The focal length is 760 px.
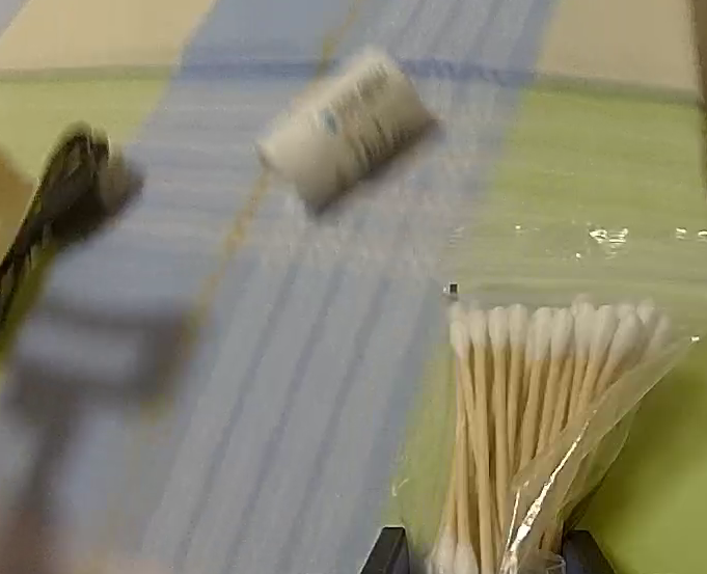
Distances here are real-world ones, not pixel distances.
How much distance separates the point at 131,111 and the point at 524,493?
225 millimetres

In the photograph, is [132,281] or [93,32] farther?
[93,32]

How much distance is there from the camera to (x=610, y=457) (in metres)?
0.136

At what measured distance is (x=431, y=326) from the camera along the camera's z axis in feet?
0.655

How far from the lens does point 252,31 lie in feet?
0.958

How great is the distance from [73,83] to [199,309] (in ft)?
0.501

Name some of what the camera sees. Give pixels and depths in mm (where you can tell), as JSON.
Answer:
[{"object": "coiled black cable", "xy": [28, 254]}, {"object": "small white bottle", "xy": [350, 140], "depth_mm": 220}]

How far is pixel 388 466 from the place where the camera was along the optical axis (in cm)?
18.3

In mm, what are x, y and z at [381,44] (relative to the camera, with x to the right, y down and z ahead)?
(8, -85, 264)

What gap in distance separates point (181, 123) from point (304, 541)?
0.534ft

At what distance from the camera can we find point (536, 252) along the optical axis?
20.0cm

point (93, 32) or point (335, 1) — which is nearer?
point (335, 1)

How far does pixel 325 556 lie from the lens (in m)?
0.176

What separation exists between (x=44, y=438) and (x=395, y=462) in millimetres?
112

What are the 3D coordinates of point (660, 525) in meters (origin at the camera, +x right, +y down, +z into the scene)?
(0.067, 0.052, 0.155)

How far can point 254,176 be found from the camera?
9.81 inches

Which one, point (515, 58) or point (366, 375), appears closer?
point (366, 375)

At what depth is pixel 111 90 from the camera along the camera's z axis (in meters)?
0.303
